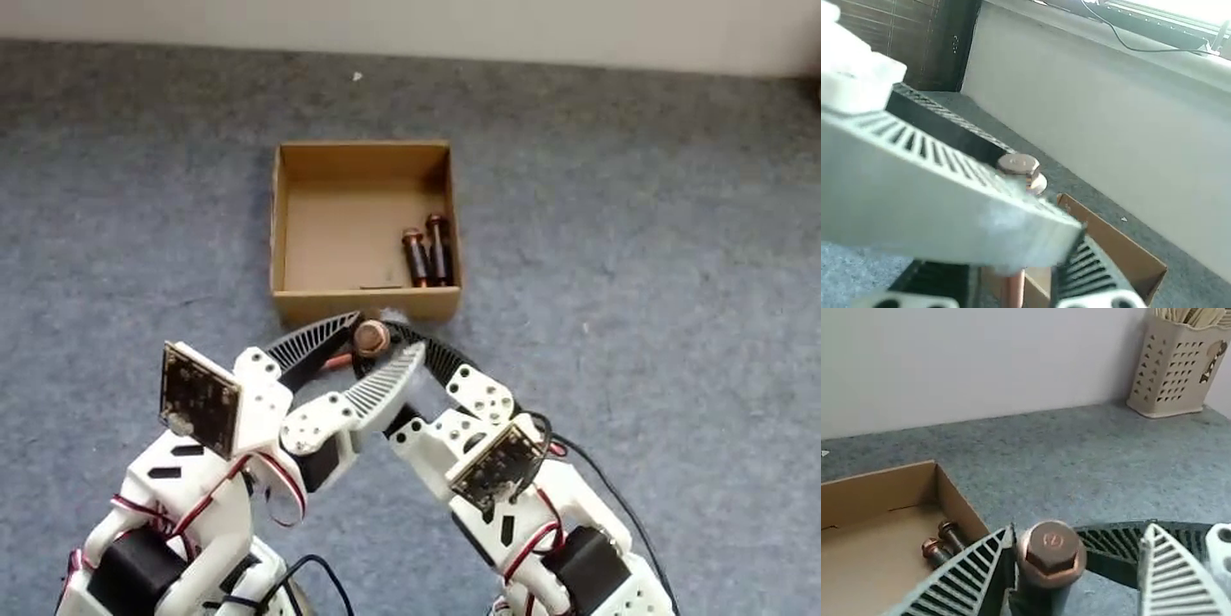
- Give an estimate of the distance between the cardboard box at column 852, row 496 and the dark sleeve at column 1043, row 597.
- 286 mm
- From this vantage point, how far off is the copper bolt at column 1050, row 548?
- 110 mm
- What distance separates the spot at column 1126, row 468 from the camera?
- 531 mm
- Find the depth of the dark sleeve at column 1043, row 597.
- 119 mm
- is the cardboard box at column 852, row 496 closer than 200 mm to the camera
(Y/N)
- N
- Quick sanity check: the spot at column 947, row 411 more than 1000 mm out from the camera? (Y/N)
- N
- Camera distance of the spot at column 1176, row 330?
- 610 mm
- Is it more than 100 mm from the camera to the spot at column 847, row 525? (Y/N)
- Y
